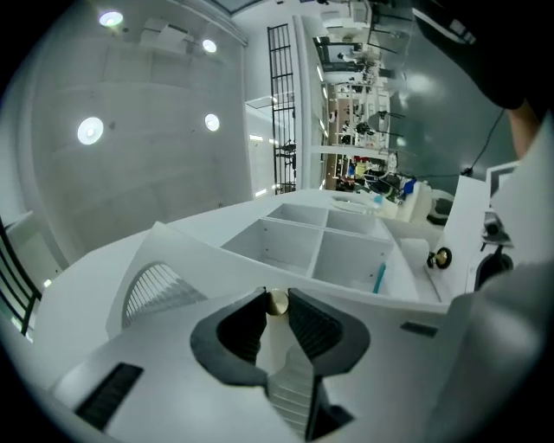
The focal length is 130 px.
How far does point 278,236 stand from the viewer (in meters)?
0.639

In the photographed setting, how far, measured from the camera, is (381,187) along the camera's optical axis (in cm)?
122.0

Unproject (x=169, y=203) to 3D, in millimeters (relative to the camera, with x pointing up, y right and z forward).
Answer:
(632, -3279, 3370)

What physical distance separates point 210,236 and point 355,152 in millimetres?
4269

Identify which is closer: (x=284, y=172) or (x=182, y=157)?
(x=182, y=157)

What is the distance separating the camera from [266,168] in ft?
18.910

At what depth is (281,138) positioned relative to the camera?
4.800 m

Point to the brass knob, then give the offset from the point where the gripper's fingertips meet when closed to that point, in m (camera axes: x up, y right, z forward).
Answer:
[278, 303], offset (-0.010, -0.006, -0.015)

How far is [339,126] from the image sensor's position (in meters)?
3.745

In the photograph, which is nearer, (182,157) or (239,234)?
(239,234)

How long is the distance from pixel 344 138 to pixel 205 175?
4.968m

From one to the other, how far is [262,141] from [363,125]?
13.064 feet

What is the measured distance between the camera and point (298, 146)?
399.2 centimetres

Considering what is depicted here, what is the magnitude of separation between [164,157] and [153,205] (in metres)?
1.458

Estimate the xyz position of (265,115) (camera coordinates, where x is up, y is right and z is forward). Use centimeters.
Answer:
(492.4, -45.4, 490.0)

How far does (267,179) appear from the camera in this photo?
19.578 feet

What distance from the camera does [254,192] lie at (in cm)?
595.1
